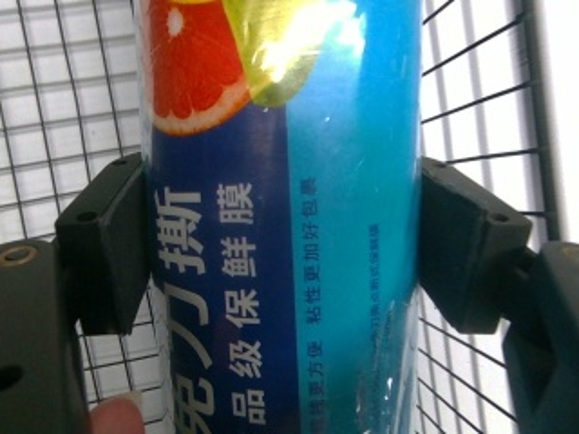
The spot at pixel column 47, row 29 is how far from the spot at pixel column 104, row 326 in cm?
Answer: 11.3
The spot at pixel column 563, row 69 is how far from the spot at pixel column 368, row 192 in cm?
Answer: 15.2
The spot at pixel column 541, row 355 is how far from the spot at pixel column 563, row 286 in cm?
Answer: 1.4
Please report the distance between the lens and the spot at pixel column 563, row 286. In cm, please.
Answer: 6.6
